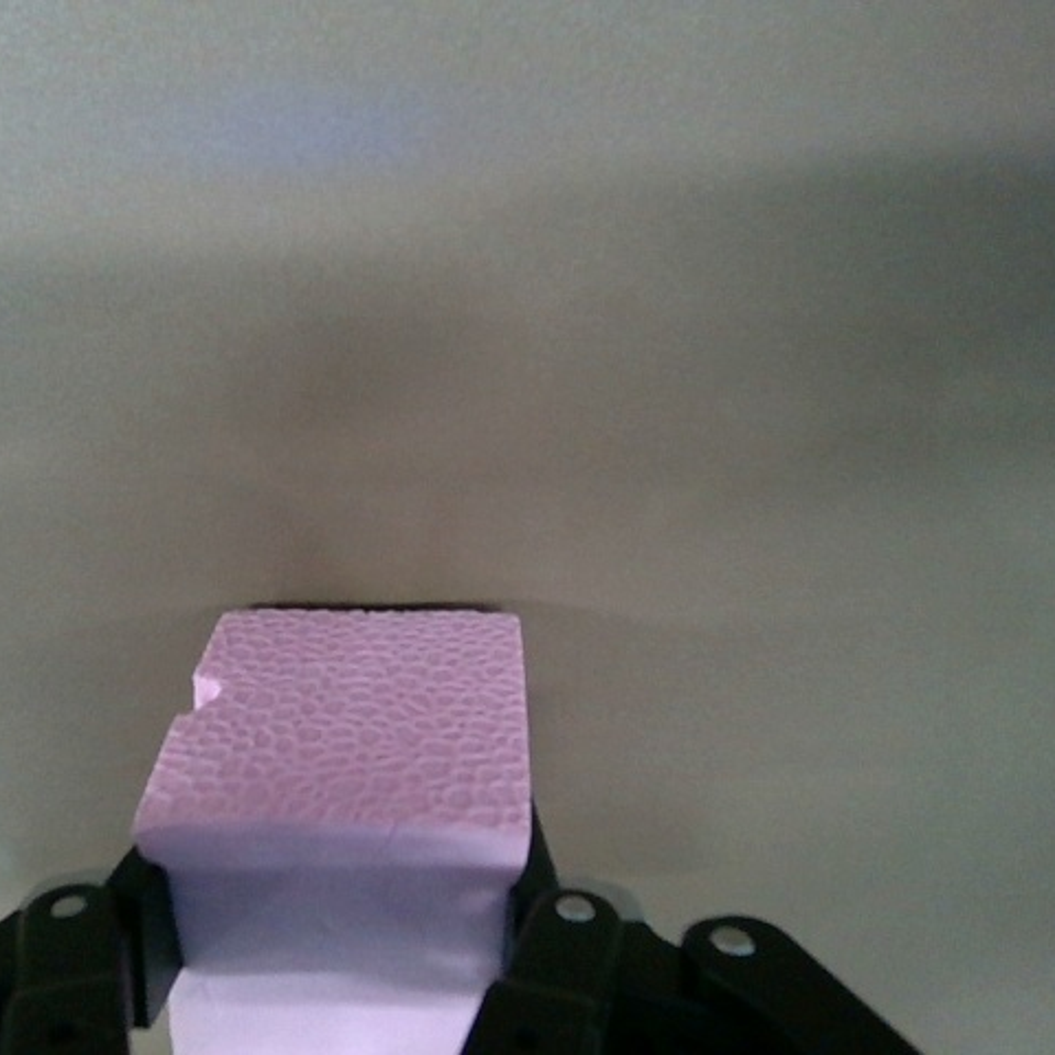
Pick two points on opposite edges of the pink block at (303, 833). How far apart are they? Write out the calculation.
Physical span: about 5.4 cm
Opposite edges: (135, 833), (528, 833)
Span in pixels = 528 - 135 = 393 px
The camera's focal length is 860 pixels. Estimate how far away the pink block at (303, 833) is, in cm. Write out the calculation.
Distance from the camera = focal length * physical span / span in pixels = 860 * 5.4 / 393 = 11.8 cm
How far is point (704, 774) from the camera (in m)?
0.194
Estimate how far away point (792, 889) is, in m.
0.211
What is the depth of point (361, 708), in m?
0.136
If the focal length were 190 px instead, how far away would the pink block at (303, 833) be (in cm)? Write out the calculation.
Distance from the camera = focal length * physical span / span in pixels = 190 * 5.4 / 393 = 2.6 cm
